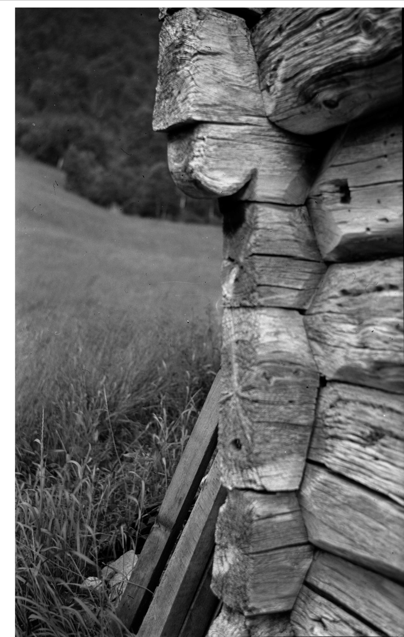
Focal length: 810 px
Operator: How far away from the viewer does the weathered wooden log seen at (266, 398) sit?
a) 0.8 m b) 1.3 m
Robot: b
Operator: How far away does the spot at pixel (329, 87) sit from the point where this was shot?
a) 0.4 m b) 1.2 m c) 0.7 m
Robot: b
Operator: From this vantage point, how far off is the spot at pixel (298, 274)?
a) 1.3 m b) 0.7 m
Robot: a
Operator: Tell me the distance from the viewpoint to the spot at pixel (242, 120).
a) 1.3 m b) 2.8 m c) 0.6 m
Robot: a
Operator: Tell me how far into the scene the spot at pixel (344, 497) sits, measured from the camera.
a) 1.9 m b) 1.2 m c) 0.5 m d) 0.8 m
Robot: b
